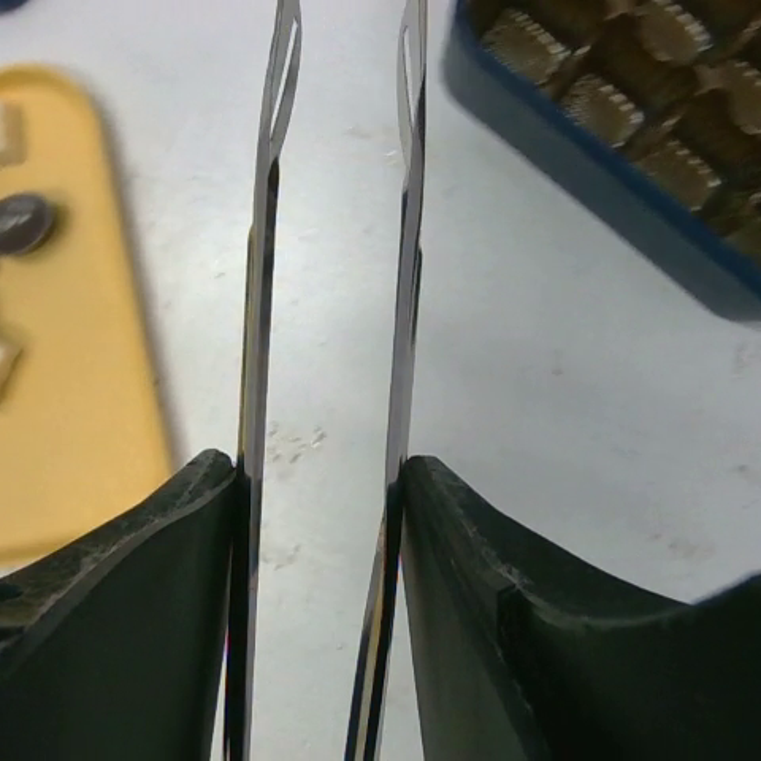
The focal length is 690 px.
If the yellow tray near (57, 455) gets towed away from the middle of the image, which side goes first, right or left?
left
Would nudging the camera rightward bring the dark blue gridded box near (703, 87) closer to the middle of the view?
yes
